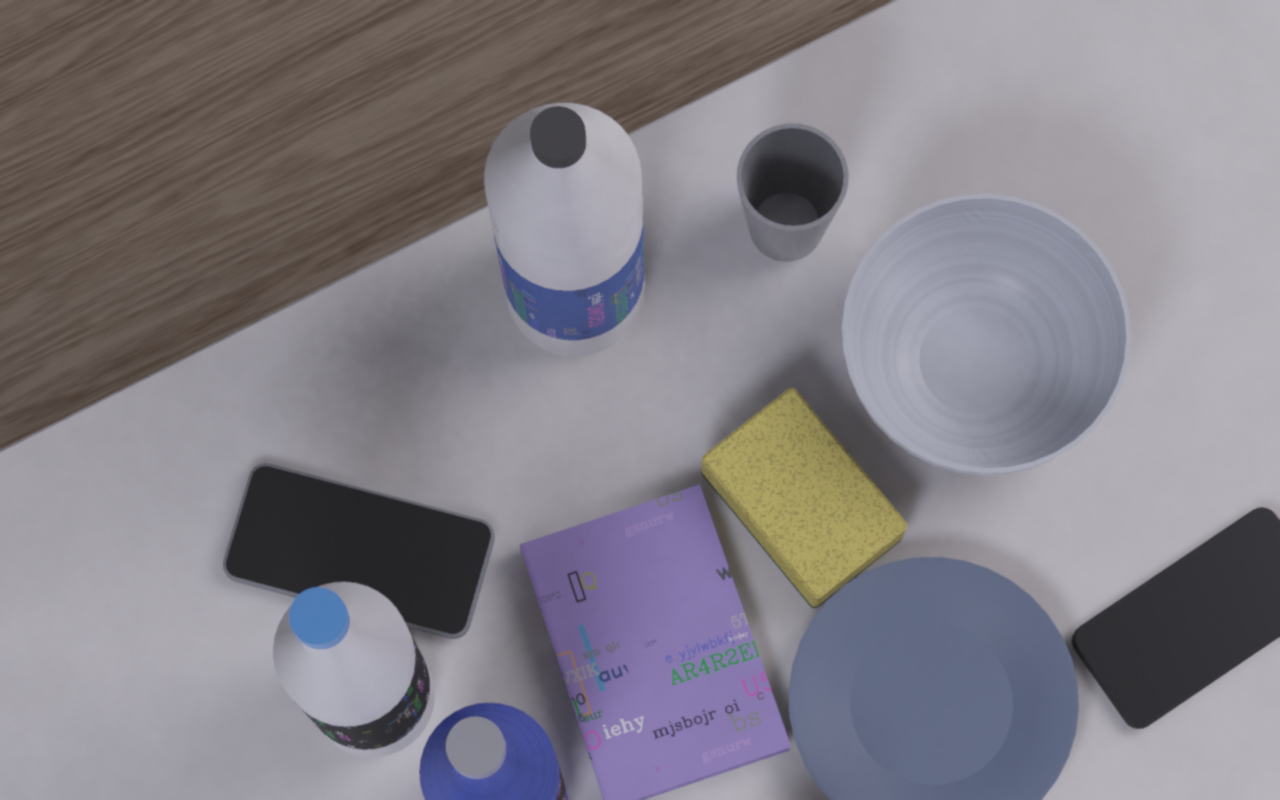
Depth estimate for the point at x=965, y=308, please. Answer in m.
1.90
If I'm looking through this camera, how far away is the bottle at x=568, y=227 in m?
1.66
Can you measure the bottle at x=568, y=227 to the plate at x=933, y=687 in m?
0.39
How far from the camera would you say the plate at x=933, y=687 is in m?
1.85
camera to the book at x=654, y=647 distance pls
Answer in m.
1.84
